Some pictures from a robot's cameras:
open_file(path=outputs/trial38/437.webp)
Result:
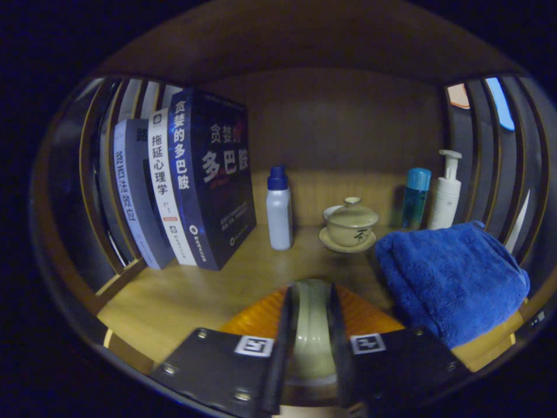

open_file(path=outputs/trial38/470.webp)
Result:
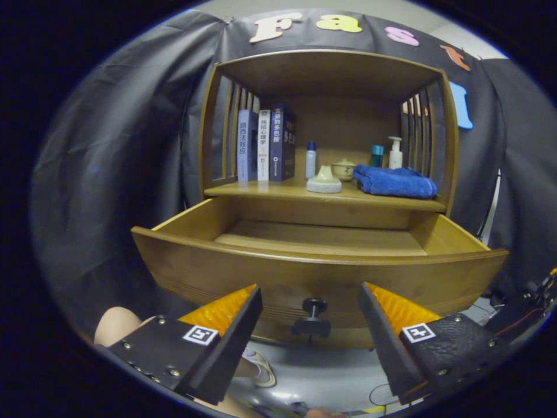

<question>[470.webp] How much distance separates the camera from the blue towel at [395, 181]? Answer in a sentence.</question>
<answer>Measured from the camera, the blue towel at [395, 181] is 13.1 inches away.</answer>
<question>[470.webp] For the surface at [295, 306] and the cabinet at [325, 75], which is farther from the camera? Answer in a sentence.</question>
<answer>Comparing the surface at [295, 306] with the cabinet at [325, 75], the object at greater depth is the cabinet at [325, 75].</answer>
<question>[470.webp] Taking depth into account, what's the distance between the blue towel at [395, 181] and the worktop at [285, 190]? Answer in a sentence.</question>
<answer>Taking depth into account, the blue towel at [395, 181] and the worktop at [285, 190] are 9.2 inches apart.</answer>
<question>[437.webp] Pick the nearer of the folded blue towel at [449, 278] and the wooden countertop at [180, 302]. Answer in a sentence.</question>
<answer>From the camera's viewpoint, the closer of the folded blue towel at [449, 278] and the wooden countertop at [180, 302] is the folded blue towel.</answer>
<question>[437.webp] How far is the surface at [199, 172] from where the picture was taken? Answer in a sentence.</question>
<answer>Looking through the camera, the surface at [199, 172] is about 8.1 inches away.</answer>
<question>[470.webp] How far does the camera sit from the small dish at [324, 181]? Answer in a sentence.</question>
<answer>Measured from the camera, the small dish at [324, 181] is 14.5 inches away.</answer>
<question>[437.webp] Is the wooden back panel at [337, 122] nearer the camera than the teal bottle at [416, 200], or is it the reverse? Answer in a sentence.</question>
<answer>Of the wooden back panel at [337, 122] and the teal bottle at [416, 200], the camera is closer to the teal bottle.</answer>
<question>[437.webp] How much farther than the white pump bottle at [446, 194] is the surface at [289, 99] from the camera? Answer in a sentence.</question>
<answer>Depth-wise, the surface at [289, 99] exceeds the white pump bottle at [446, 194] by 3.0 inches.</answer>
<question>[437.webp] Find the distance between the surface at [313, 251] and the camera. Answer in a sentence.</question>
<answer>The surface at [313, 251] sits 10.6 inches from the camera.</answer>
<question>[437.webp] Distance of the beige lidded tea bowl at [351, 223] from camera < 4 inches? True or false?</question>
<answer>false</answer>
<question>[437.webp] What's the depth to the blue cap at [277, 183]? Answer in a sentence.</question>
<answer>The z-distance from the camera to the blue cap at [277, 183] is 9.9 inches.</answer>
